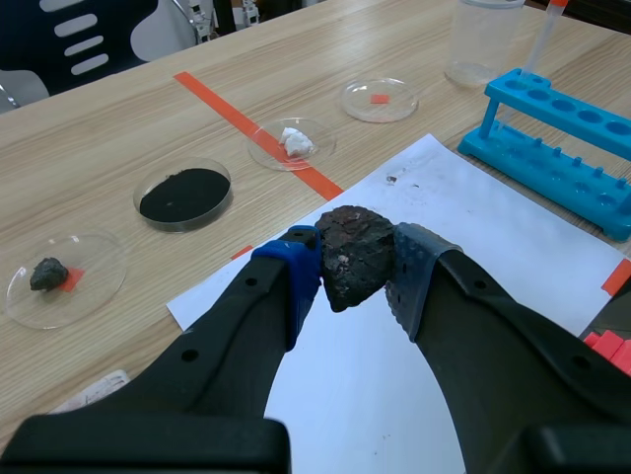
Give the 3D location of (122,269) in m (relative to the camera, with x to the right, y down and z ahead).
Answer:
(-0.156, 0.020, 0.307)

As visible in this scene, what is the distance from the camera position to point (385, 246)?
0.454ft

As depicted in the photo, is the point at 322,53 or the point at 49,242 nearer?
the point at 49,242

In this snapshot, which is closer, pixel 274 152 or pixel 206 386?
pixel 206 386

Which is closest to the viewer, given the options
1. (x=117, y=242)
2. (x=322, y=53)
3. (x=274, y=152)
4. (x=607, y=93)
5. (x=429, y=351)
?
(x=429, y=351)

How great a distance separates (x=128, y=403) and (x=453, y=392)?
82 millimetres

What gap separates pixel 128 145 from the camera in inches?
16.30

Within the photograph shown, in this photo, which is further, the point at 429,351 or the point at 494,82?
the point at 494,82

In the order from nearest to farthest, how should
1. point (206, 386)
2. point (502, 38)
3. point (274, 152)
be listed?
1. point (206, 386)
2. point (274, 152)
3. point (502, 38)

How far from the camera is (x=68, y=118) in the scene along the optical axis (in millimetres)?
451

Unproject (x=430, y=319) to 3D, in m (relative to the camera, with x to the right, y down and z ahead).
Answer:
(0.034, 0.023, 0.119)

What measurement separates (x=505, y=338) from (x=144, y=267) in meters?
0.29

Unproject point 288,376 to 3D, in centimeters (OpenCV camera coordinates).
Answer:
(-2.0, 8.4, 24.7)

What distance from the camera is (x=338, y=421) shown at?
0.23 metres

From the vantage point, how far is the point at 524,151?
367 millimetres

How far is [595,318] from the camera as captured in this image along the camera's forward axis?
26.9 cm

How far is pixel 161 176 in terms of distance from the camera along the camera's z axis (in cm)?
37.7

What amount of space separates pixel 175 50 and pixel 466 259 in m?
2.06

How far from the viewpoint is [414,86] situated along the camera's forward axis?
0.47 m

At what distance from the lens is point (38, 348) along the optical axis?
26.5 centimetres

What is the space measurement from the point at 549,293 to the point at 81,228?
38.4 centimetres

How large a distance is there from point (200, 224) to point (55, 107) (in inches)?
11.70

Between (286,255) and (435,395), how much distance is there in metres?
0.17
